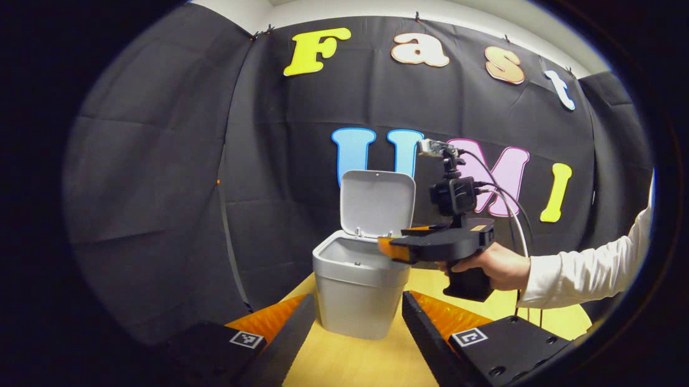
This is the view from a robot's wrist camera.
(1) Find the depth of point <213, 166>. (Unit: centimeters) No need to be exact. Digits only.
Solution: 67
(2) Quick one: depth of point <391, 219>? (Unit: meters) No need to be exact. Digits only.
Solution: 0.52
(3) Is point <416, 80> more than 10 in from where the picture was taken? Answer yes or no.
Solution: yes
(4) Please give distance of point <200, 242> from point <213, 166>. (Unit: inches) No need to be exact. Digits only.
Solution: 14
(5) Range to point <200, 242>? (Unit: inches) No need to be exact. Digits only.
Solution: 25
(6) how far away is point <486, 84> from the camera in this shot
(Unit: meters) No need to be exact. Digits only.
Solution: 0.52
